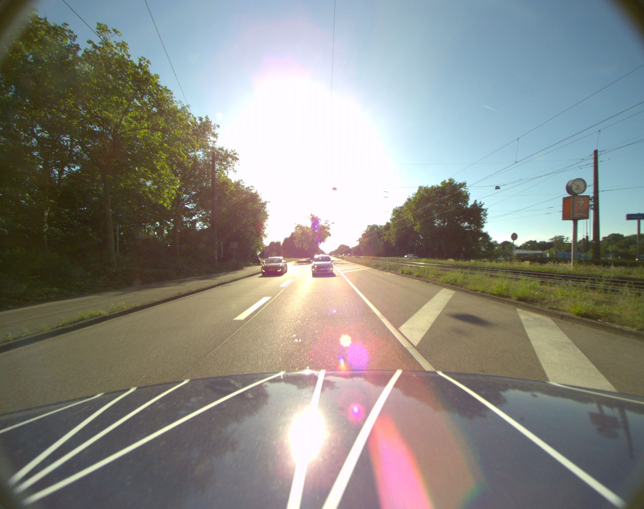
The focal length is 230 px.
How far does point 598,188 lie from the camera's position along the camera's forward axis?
22.9 m

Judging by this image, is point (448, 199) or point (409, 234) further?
point (409, 234)

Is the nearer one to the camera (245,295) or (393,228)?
(245,295)

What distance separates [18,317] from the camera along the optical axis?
6.29 meters

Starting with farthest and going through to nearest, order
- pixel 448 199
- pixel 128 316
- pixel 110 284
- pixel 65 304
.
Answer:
pixel 448 199 → pixel 110 284 → pixel 65 304 → pixel 128 316

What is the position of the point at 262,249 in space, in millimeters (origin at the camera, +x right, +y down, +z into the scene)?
(-14132, -1851, 52566)

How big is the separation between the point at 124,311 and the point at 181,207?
21.4m

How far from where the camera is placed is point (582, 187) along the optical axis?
12.9 metres

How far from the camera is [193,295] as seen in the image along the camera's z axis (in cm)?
1004

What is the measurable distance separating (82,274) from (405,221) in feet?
210

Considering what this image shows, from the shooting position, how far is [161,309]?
7.83 metres

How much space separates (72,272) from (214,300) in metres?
6.43

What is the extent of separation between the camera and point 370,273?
54.1 feet

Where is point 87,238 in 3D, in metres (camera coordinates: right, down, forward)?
(-19.51, -1.52, 18.71)

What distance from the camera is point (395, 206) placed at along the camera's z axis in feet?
261

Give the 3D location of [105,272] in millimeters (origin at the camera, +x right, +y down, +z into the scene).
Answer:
(-10309, 744, 10724)

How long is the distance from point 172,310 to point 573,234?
806 inches

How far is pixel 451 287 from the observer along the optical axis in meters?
8.56

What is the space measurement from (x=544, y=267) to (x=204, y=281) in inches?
841

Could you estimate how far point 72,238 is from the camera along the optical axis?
17.7 metres

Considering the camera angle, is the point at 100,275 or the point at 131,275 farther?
the point at 131,275

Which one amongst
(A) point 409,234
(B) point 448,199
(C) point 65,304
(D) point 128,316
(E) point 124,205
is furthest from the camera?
(A) point 409,234

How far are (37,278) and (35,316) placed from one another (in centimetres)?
465
